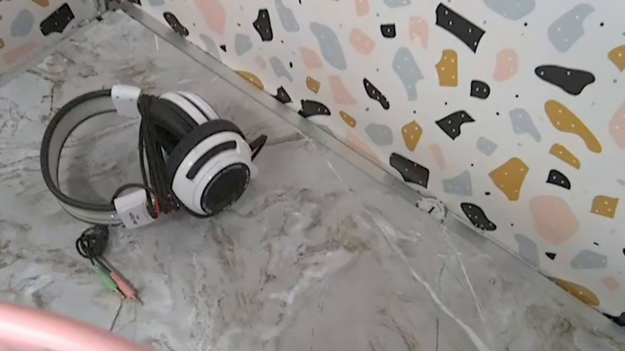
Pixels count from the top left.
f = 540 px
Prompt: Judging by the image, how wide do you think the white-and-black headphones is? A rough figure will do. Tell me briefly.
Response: Somewhere near 0.13 m.

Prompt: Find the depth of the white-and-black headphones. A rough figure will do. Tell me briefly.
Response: I'd say 0.55 m.

